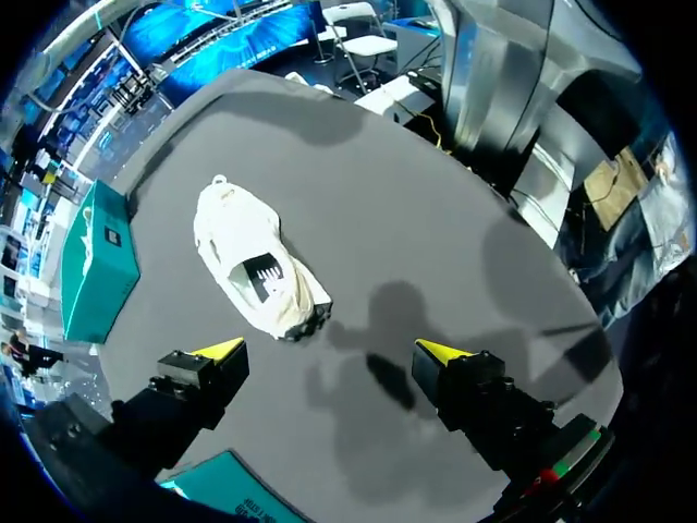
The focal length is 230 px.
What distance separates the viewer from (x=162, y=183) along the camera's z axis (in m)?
0.439

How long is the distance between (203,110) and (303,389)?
2.597ft

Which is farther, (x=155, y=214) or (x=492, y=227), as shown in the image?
(x=155, y=214)

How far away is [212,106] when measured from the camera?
1.666 feet

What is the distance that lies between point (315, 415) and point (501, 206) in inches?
16.54

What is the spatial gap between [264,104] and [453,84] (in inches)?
20.43

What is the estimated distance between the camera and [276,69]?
1.742 metres

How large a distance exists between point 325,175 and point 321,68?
2.037 metres

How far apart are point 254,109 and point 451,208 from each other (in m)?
0.505

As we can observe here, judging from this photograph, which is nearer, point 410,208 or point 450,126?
point 410,208

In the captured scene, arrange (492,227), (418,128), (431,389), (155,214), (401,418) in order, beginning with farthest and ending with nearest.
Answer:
(418,128) > (155,214) > (492,227) > (401,418) > (431,389)

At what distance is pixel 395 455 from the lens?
225mm

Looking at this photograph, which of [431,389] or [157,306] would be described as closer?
[431,389]

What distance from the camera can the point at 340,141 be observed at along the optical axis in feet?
1.236

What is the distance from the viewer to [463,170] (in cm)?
32.8

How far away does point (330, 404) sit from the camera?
0.858 ft

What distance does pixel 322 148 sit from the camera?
0.377 meters

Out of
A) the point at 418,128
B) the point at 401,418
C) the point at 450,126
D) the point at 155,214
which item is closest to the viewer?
the point at 401,418

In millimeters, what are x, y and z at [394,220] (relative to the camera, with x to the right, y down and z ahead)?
(76, -58, 320)

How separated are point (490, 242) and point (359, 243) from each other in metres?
0.197

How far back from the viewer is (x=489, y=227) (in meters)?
0.296

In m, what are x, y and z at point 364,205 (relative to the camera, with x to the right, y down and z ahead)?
(0.033, -0.082, 0.333)

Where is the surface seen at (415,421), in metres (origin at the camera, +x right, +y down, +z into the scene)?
(0.097, 0.211, 0.239)
